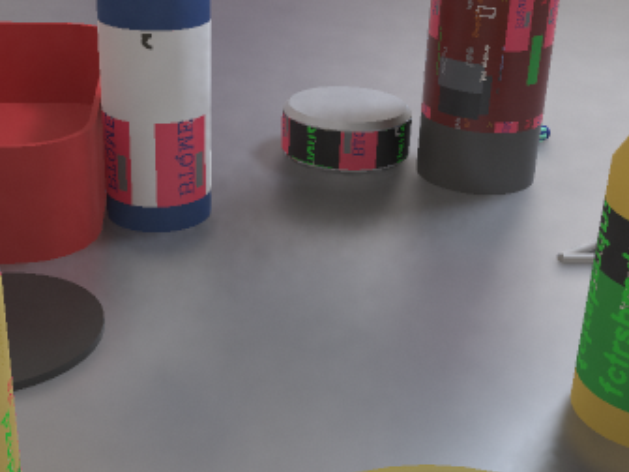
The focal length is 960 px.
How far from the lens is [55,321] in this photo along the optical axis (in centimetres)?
42.6

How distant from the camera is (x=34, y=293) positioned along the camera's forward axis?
44.8cm

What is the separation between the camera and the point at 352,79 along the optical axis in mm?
802

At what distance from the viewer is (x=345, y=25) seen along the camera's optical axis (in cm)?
98.1

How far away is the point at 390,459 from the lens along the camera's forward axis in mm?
355

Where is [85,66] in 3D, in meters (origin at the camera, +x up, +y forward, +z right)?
(0.122, 0.692, -0.165)

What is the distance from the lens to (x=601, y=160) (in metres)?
0.650

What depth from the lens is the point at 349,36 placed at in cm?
93.8

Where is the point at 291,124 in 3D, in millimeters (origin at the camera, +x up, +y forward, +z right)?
(71, 610, -15)

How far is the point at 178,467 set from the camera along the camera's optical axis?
13.66 inches

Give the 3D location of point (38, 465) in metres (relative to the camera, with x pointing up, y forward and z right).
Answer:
(-0.081, 0.345, -0.098)

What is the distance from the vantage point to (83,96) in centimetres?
70.3
